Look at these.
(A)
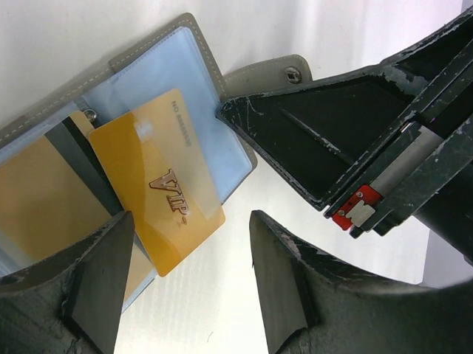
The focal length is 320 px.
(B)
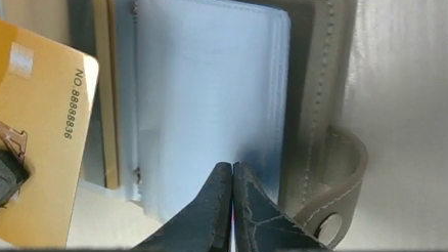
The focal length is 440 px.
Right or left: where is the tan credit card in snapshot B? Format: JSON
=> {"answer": "left"}
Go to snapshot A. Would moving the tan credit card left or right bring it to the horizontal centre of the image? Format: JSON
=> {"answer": "right"}
